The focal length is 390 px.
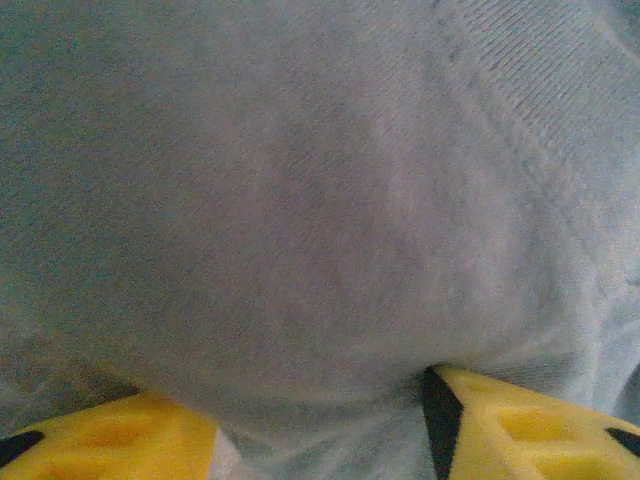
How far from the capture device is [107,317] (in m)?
0.08

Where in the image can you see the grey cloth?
[320, 200]

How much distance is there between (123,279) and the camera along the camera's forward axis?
0.249 ft

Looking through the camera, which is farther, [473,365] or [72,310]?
[473,365]

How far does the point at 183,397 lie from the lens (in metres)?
0.08

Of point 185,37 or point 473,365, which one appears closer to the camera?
point 185,37

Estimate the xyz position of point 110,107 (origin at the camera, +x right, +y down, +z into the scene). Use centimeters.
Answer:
(-3.9, -2.5, 7.4)

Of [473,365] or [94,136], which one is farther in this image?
[473,365]

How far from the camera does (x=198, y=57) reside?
76 millimetres

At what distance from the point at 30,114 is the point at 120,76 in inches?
0.70

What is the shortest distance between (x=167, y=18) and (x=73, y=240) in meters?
0.05

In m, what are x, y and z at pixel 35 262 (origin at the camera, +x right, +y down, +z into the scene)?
(-0.053, 0.004, 0.074)

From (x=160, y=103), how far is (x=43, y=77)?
0.068 ft

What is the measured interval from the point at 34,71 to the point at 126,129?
1.8cm

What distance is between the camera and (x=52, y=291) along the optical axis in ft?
0.24

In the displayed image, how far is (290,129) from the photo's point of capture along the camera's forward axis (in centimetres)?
8.2

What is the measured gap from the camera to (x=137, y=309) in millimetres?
77

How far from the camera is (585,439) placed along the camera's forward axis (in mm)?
60
